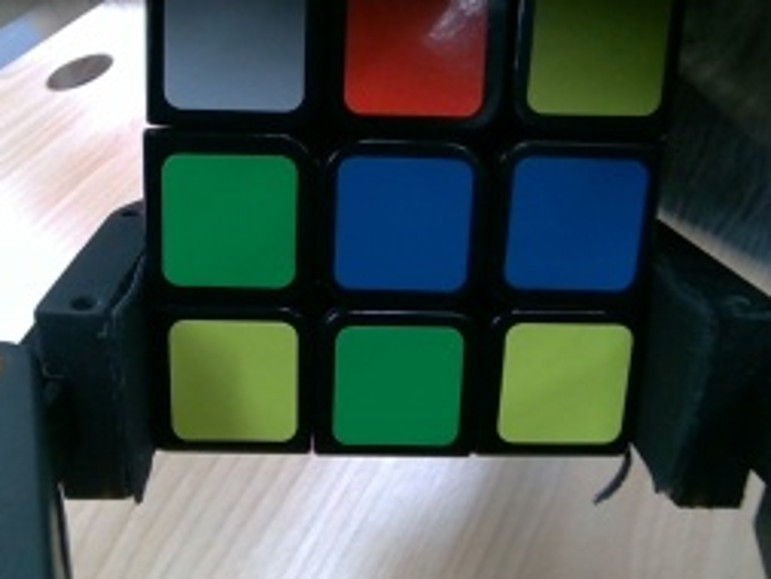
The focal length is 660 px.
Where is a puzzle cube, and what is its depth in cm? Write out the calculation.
Location: (403, 211)
Endpoints: (148, 195), (653, 208)
Span in pixels = √((653 - 148)² + (208 - 195)²) = 505 px
Actual span ≈ 6.3 cm
Distance = focal length × actual span / span in pixels = 660 × 6.3 / 505 = 8.2 cm
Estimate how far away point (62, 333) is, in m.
0.074
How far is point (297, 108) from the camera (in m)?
0.080
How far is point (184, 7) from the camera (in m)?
0.076
